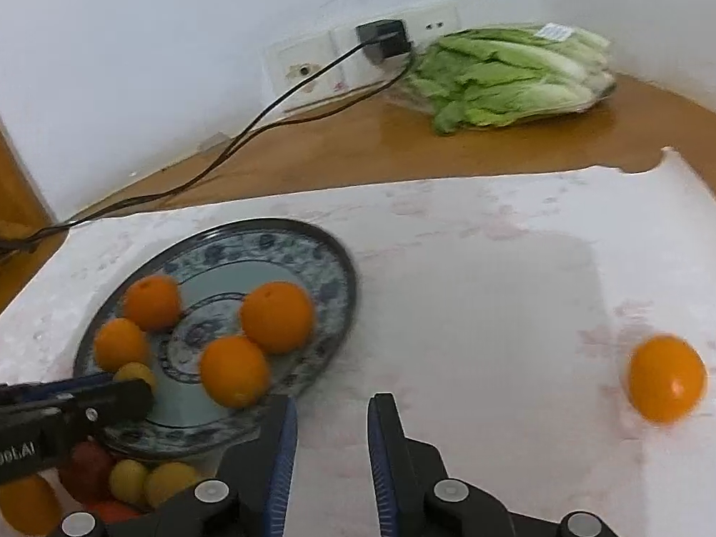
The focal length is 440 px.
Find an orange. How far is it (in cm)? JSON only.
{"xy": [276, 315], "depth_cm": 20.1}
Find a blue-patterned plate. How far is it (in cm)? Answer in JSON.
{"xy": [228, 261], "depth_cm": 29.1}
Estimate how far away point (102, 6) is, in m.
0.374
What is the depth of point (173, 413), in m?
0.207
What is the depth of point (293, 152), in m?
0.432
